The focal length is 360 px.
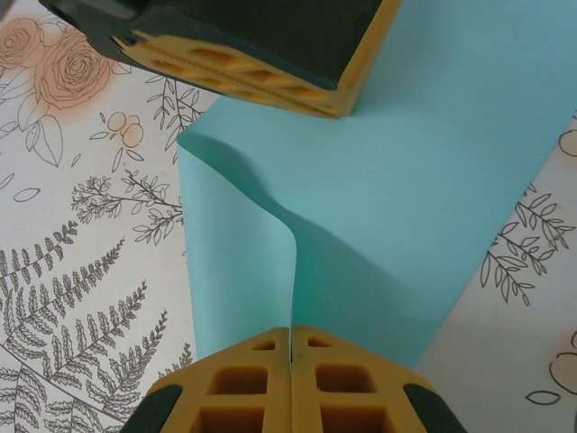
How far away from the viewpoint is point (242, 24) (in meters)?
0.06

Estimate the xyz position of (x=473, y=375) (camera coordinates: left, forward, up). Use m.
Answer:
(-0.046, 0.088, -0.040)

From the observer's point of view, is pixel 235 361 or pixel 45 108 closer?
pixel 235 361

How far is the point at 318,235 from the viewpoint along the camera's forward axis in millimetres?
105

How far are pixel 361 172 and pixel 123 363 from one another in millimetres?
95

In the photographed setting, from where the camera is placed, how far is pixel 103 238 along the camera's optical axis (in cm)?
12.5

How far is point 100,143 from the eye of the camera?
0.14m

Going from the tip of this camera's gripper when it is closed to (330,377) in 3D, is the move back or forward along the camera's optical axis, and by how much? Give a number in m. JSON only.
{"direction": "back", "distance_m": 0.020}

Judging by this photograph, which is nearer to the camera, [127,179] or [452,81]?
[452,81]

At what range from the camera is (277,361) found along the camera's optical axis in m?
0.07

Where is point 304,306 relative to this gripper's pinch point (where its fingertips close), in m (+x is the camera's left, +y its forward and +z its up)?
(-0.004, 0.007, 0.008)

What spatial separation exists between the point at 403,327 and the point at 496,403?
27 mm

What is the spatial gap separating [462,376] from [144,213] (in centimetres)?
10.8

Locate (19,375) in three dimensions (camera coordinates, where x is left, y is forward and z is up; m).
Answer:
(0.092, 0.120, -0.055)

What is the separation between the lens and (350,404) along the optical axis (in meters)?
0.06

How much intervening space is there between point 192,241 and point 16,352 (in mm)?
76

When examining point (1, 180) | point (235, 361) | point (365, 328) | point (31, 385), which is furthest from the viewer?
point (1, 180)

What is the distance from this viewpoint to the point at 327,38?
0.07 m

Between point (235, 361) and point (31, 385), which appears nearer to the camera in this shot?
point (235, 361)

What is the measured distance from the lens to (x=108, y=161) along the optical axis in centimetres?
13.2

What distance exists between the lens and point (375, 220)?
0.333ft

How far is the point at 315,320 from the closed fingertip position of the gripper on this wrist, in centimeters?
1.0

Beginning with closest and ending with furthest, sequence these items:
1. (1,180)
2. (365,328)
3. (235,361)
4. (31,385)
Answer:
1. (235,361)
2. (365,328)
3. (31,385)
4. (1,180)

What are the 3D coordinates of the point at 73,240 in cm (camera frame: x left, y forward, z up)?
(7.8, 12.8, -0.9)

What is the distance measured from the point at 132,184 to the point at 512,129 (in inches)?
4.84

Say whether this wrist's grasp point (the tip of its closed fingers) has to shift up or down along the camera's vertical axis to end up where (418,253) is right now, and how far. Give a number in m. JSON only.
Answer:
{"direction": "up", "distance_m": 0.024}

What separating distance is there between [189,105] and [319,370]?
101 millimetres
